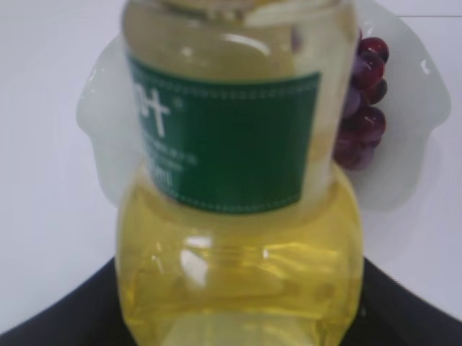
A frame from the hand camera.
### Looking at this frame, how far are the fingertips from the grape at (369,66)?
125 mm

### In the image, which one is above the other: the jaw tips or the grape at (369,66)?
the grape at (369,66)

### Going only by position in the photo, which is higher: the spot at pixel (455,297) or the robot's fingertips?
the robot's fingertips

